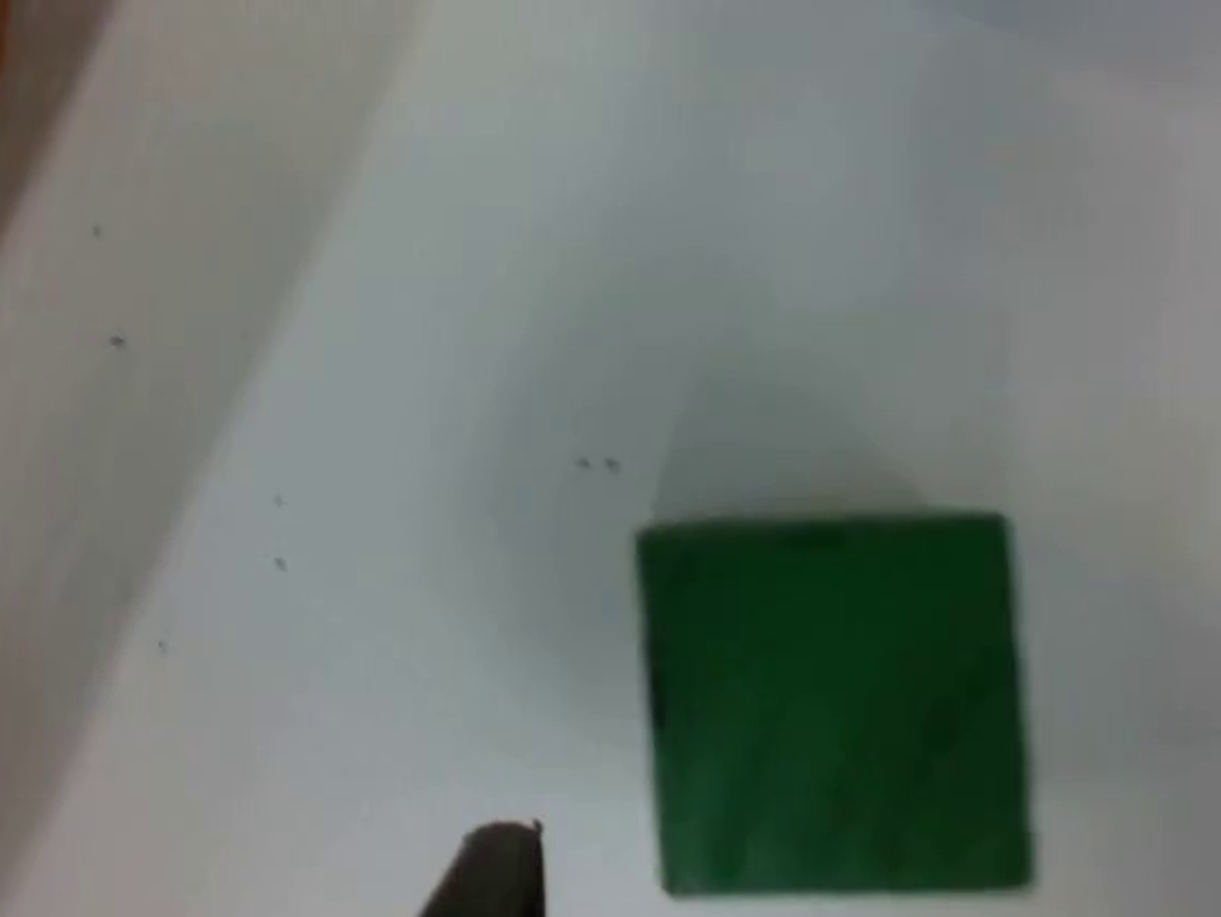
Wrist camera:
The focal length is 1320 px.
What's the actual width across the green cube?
4.8 cm.

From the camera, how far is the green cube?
17.3 cm.

